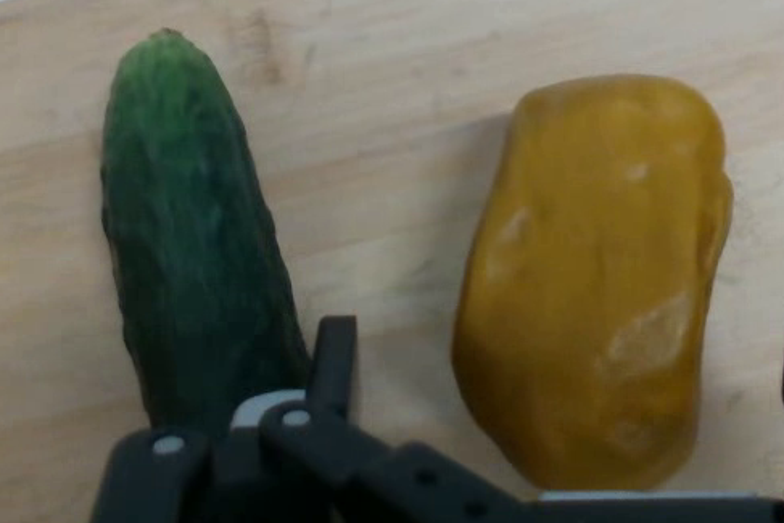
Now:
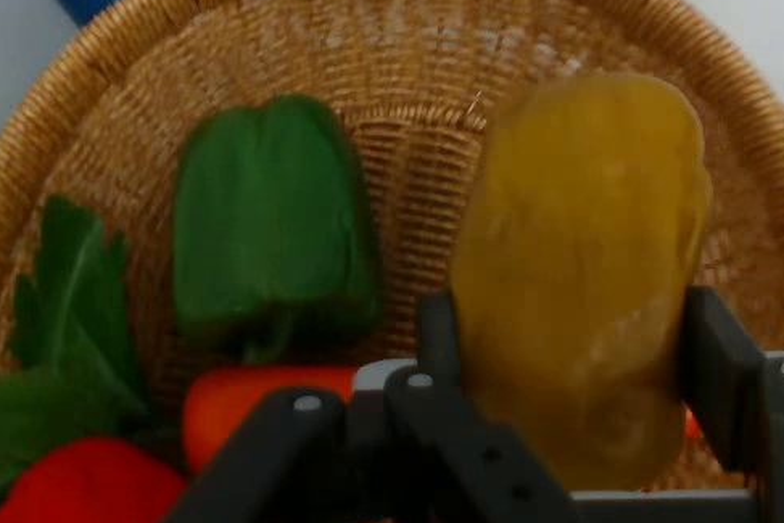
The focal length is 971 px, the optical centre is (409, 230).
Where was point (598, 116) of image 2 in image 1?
moved
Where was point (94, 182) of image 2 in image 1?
out of view
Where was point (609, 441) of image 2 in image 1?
moved
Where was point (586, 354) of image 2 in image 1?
moved
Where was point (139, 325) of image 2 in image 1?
out of view
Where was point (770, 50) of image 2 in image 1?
out of view
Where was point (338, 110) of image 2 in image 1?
out of view
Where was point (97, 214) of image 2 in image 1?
out of view
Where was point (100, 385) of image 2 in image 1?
out of view
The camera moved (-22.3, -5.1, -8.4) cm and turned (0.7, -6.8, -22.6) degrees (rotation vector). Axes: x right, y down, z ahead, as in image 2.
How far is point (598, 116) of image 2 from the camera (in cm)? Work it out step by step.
Match in image 1: it moved, so can't triangulate
Depth ≈ 18.6 cm
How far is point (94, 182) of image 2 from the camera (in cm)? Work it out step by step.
Match in image 1: out of view, so can't triangulate
Depth ≈ 34.8 cm
